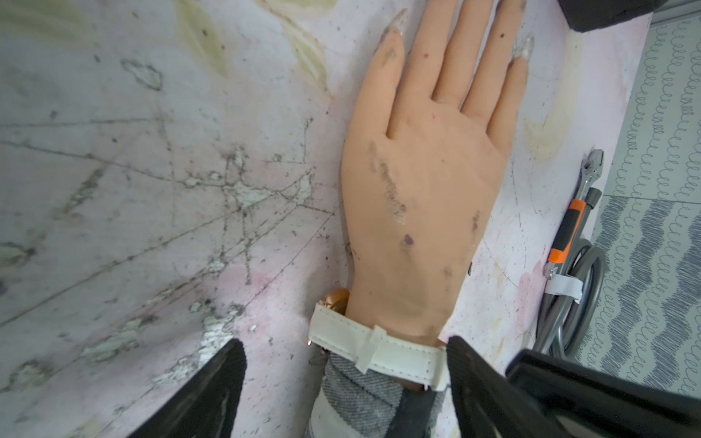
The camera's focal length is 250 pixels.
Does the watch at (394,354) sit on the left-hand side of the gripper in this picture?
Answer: Nope.
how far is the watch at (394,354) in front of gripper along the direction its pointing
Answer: 9 mm.
